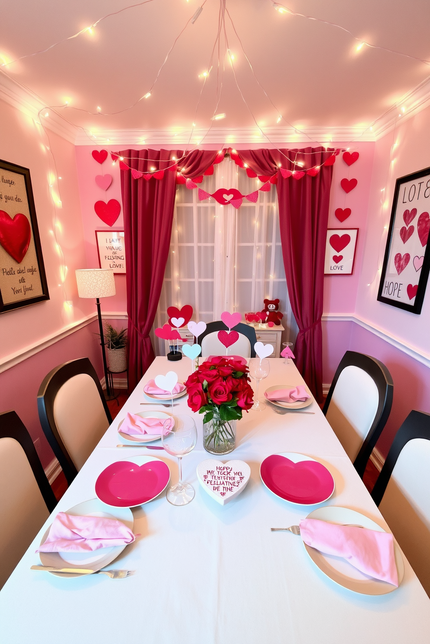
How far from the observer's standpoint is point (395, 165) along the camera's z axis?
6.86 feet

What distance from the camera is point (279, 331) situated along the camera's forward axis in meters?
2.61

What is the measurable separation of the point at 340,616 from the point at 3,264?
205 centimetres

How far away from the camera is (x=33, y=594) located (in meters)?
0.63

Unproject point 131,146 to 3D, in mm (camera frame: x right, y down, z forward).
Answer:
(-743, -1568, 2484)

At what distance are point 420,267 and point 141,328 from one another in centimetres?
225

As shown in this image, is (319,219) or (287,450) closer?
(287,450)

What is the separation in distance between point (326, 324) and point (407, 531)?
2.06 metres

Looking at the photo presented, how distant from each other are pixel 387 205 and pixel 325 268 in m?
0.69

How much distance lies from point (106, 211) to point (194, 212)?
812 millimetres

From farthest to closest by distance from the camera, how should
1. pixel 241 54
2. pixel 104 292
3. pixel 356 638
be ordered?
1. pixel 104 292
2. pixel 241 54
3. pixel 356 638

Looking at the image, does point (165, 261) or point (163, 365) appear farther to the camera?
point (165, 261)

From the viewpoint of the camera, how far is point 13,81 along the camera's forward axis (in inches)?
65.9

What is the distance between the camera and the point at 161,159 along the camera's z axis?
2375mm

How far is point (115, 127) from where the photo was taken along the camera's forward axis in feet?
7.77

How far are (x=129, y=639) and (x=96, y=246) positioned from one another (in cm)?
271

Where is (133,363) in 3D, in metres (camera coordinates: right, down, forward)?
(-0.80, 0.41, 2.73)

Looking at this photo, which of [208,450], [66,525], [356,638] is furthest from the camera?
[208,450]

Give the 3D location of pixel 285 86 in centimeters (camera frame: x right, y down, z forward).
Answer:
(45, -150, 177)

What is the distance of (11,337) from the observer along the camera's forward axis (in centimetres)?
170

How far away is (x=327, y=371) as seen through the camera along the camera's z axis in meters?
2.91

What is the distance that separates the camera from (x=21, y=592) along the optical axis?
632 millimetres

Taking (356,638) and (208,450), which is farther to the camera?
(208,450)
